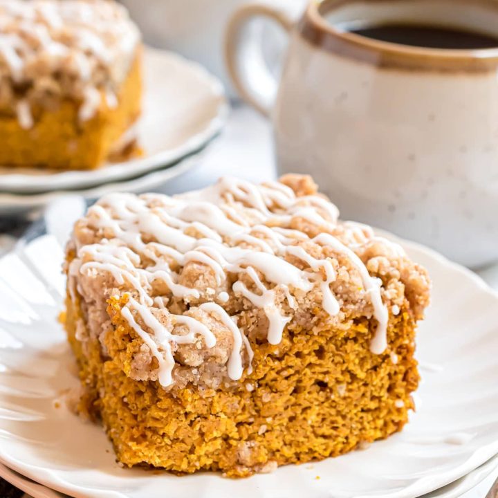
The longest visible dimension of the crumb topping at (232, 272) is 9 centimeters.
The mug handle at (252, 56) is approximately 3 centimeters in width.
Judging by eye, the crumb topping at (232, 272) is 32 centimeters from the camera.
